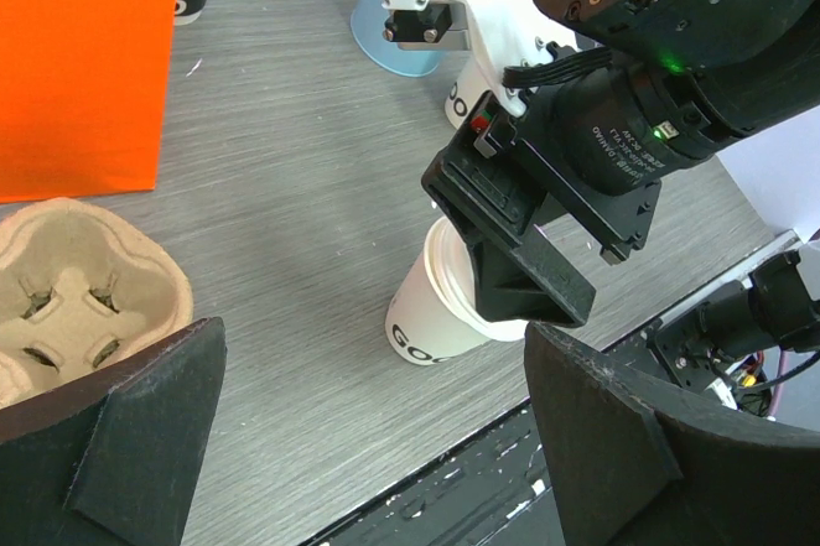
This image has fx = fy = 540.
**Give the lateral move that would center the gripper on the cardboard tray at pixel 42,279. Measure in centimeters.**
18.3 cm left or so.

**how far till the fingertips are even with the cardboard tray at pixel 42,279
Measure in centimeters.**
Roughly 9.9 cm ahead of the tips.

